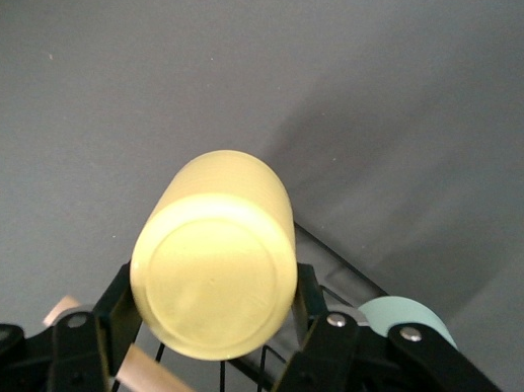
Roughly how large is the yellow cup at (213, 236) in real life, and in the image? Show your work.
Real span ≈ 8.6 cm
Edges: (213, 152), (213, 359)
Apparent span = 359 − 152 = 207 px
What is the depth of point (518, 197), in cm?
32.8
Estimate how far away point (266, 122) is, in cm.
33.0
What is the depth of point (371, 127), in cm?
32.8
